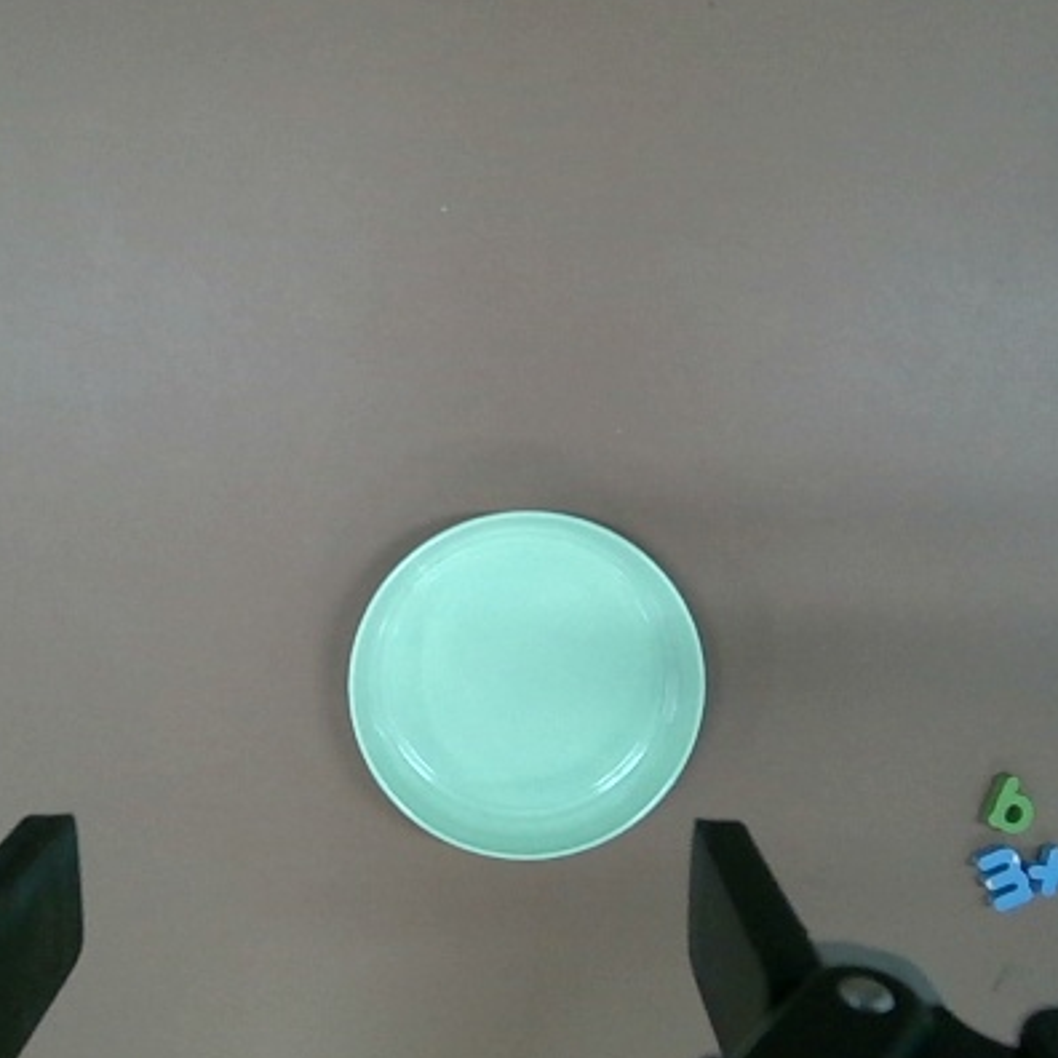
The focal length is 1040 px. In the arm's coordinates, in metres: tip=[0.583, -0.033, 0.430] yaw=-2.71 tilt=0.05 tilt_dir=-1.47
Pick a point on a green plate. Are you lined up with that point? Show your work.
Green plate: pixel (527, 685)
Where the gripper would land: (421, 566)
Error right in the image ≈ 0.060 m
Error up in the image ≈ -0.073 m
Image right, in the arm's axes = (cos(yaw), sin(yaw)) = (cos(-2.71), sin(-2.71)) = (-0.908, -0.418)
Image up, in the arm's axes = (-sin(yaw), cos(yaw)) = (0.418, -0.908)
Move = error right × image right + error up × image up = 0.060 × (-0.908, -0.418) + (-0.073) × (0.418, -0.908) = (-0.085, 0.041) m
Goal = tip + move = (0.583, -0.033) + (-0.085, 0.041) = (0.498, 0.008) m
Length of the move = √((-0.085)² + 0.041²) = 0.094 m
Lined up (within 0.02 m)? 0.094 ≥ 0.02, so no
